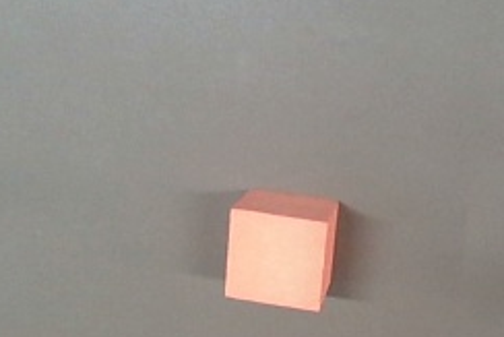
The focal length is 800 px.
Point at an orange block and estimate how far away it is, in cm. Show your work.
Position in the image: (284, 232)
Edges: (230, 243), (331, 256)
Size in pixels = √((331 − 230)² + (256 − 243)²) = 102 px
True size ≈ 6.4 cm
Depth = focal length × true size / size in pixels = 800 × 6.4 / 102 = 50.2 cm
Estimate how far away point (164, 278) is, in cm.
58.1
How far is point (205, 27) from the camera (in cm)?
53.2
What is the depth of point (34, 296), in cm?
59.5
